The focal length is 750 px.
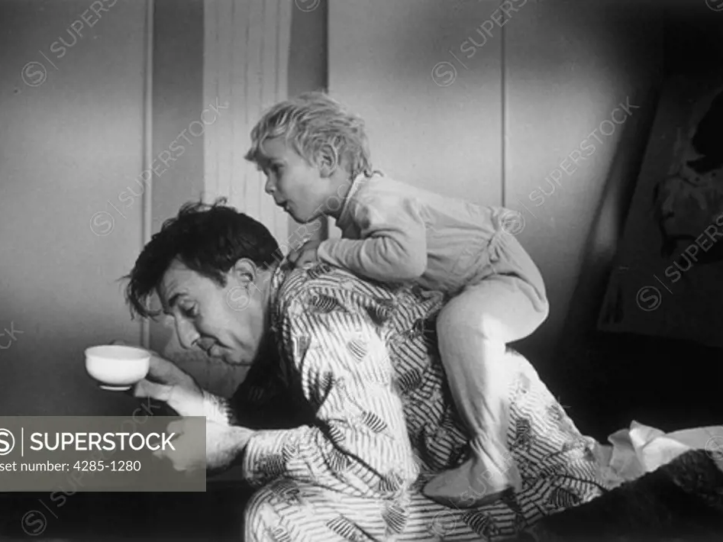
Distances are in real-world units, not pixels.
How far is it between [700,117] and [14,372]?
7.36ft

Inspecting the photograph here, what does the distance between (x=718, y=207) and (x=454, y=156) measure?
845 mm

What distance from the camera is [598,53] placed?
231cm

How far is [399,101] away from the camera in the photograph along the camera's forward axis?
2.25 meters

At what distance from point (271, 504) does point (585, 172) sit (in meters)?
1.35

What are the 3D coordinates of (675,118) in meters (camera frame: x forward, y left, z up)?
(2.31, -0.97, 0.47)

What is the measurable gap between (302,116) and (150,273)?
25.4 inches

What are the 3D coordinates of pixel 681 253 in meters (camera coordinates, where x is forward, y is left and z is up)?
(2.31, -0.99, 0.05)

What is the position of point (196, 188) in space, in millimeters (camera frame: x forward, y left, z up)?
(2228, 491, 247)

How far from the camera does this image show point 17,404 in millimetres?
2269

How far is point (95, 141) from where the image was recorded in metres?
2.26

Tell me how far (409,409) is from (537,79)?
1080 mm

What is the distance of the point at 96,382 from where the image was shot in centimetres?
223

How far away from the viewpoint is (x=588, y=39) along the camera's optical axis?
2.31 metres

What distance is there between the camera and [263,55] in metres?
2.25

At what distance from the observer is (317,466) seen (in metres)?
2.04

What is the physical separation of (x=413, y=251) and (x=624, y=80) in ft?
2.89

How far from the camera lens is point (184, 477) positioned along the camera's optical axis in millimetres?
2213
